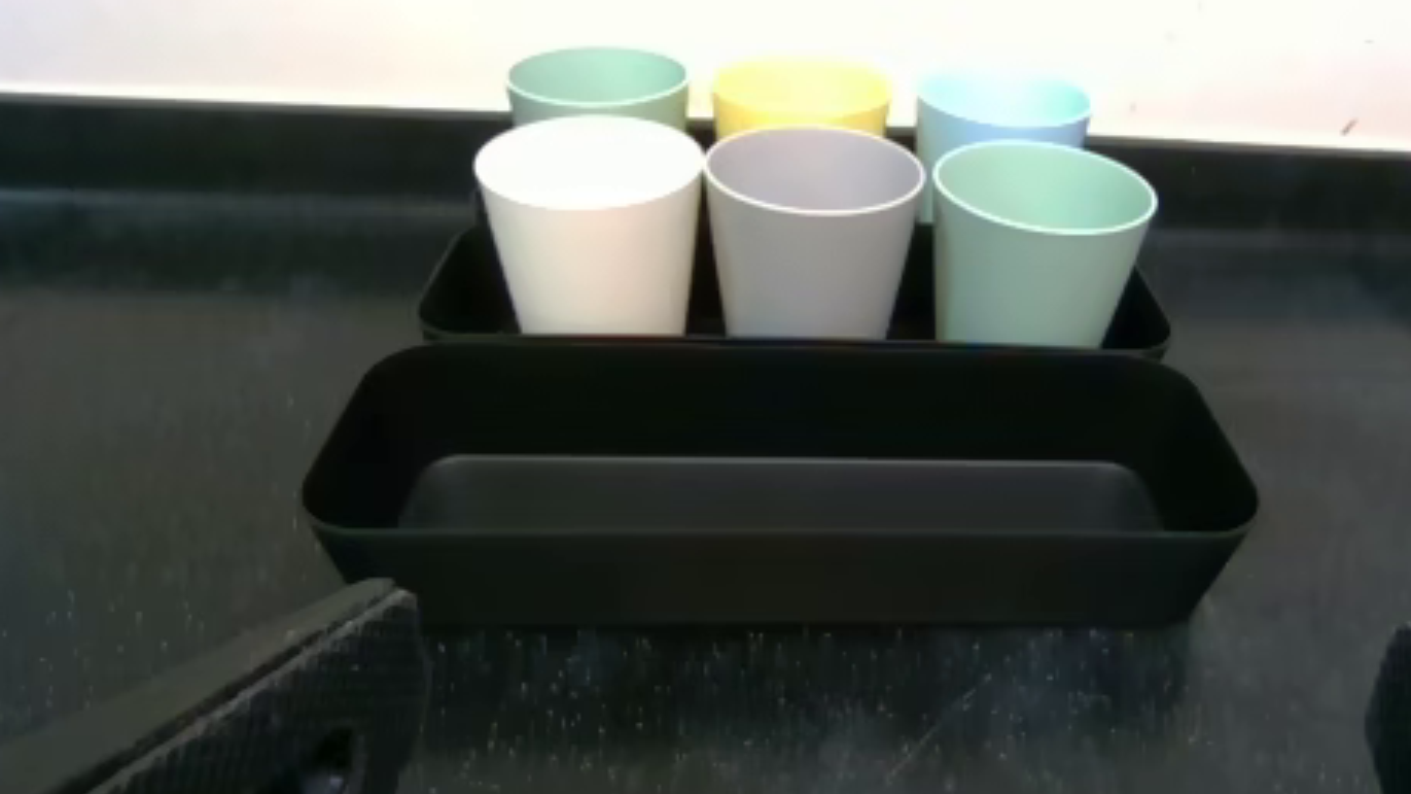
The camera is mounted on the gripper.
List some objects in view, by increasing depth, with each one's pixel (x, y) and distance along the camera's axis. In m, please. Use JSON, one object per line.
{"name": "white cup", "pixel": [591, 220], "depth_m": 0.316}
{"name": "gray cup", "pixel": [810, 227], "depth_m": 0.322}
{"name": "green cup", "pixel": [1035, 242], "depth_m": 0.329}
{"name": "black rectangular tray", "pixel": [554, 480], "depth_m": 0.332}
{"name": "black rectangular tray", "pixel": [464, 298], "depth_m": 0.380}
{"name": "yellow cup", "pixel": [754, 94], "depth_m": 0.439}
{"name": "green cup", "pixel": [612, 81], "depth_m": 0.443}
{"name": "light blue cup", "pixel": [955, 109], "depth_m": 0.447}

